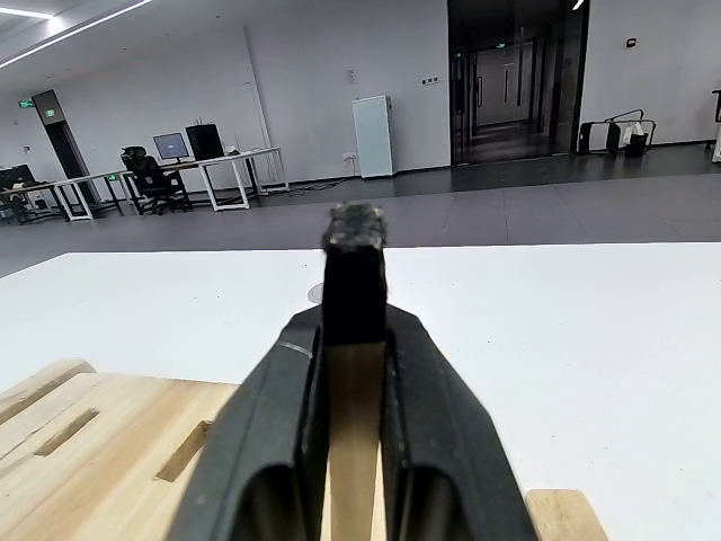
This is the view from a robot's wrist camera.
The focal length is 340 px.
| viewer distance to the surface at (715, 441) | 14.9 cm. |
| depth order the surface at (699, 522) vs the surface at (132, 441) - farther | The surface at (132, 441). |
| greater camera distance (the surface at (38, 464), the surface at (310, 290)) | The surface at (310, 290). |
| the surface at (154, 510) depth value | 12.6 cm. |
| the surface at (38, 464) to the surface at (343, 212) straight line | 18.7 cm. |
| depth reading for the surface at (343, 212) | 7.5 cm. |
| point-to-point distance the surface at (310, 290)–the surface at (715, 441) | 28.7 cm. |
